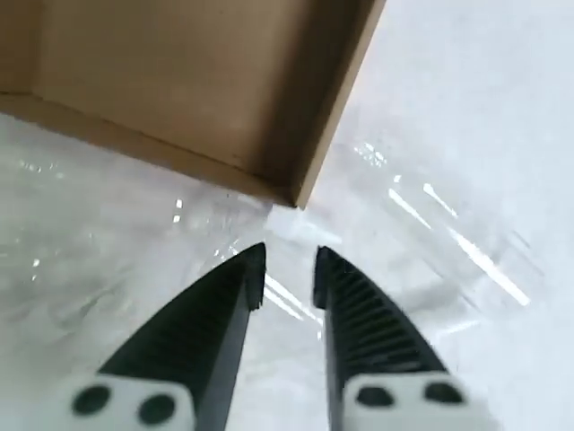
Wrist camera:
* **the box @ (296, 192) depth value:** 0.175 m
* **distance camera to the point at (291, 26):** 0.196 m
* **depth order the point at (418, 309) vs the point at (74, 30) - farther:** the point at (418, 309)
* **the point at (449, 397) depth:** 0.077 m
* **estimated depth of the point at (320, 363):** 0.238 m
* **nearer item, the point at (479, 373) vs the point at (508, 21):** the point at (508, 21)
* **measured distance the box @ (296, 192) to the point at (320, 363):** 0.117 m
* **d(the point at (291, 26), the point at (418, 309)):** 0.164 m
